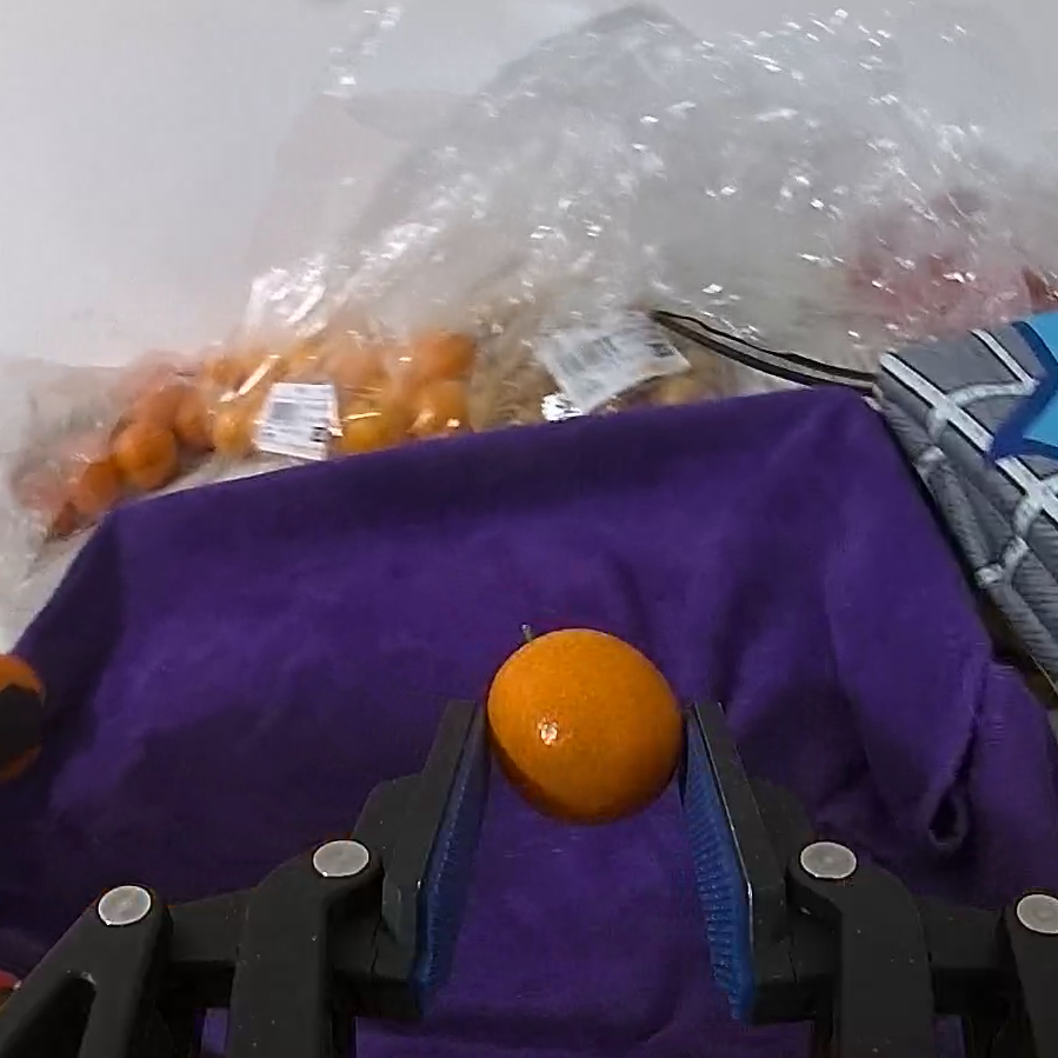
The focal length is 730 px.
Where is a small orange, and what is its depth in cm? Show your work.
Position in the image: (580, 712)
Opposite edges: (512, 654), (655, 796)
Apparent span = sqrt((655 - 512)**2 + (796 - 654)**2) = 202 px
Physical span ~ 3.2 cm
Distance from the camera = focal length * physical span / apparent span = 730 * 3.2 / 202 = 11.6 cm
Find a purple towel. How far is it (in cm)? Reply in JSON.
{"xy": [247, 653], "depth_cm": 24.8}
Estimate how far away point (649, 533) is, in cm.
24.4
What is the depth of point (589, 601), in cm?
23.0
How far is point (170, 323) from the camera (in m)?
0.422
